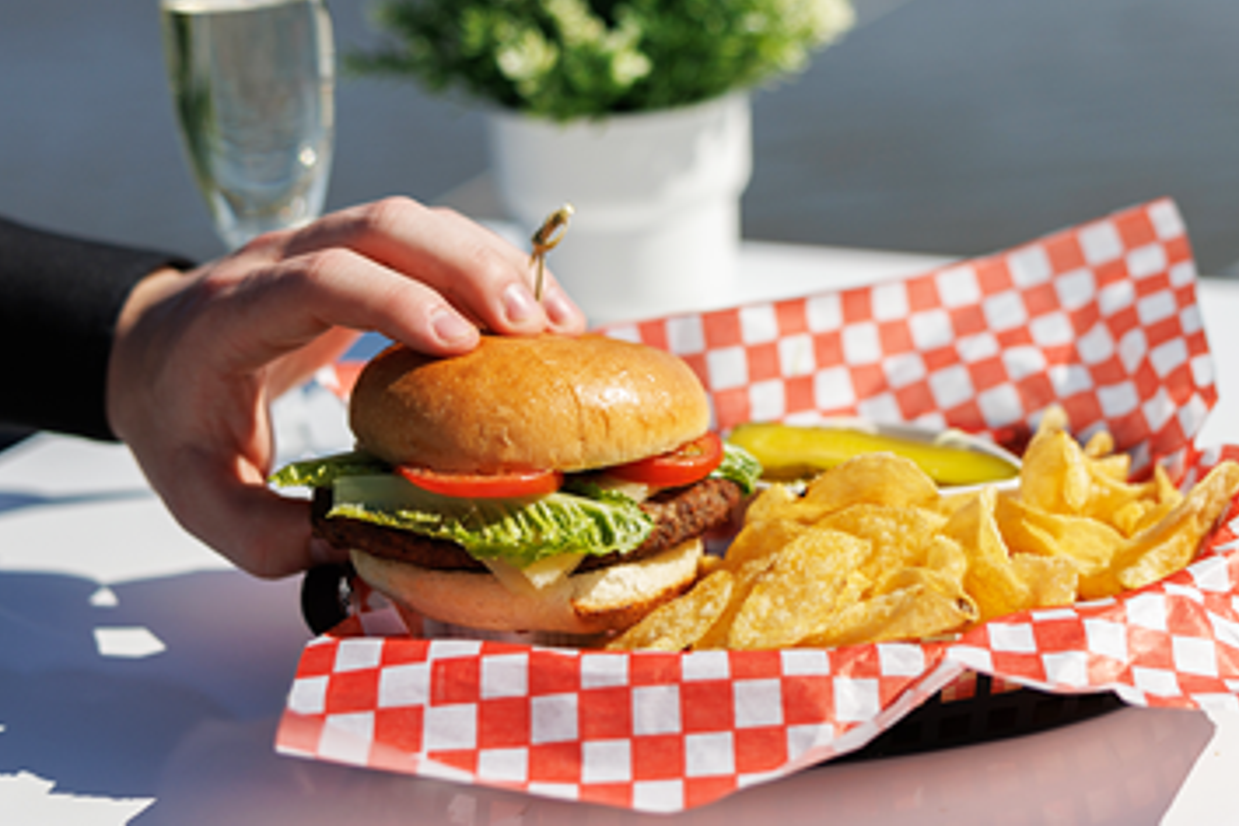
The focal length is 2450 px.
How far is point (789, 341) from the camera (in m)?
0.78
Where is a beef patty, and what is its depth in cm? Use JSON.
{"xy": [439, 554], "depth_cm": 60.9}
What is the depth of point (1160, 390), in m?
0.74
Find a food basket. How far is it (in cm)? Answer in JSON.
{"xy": [929, 694], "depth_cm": 56.8}
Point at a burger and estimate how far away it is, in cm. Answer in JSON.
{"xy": [526, 484], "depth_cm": 60.8}
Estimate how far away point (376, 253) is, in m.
0.64
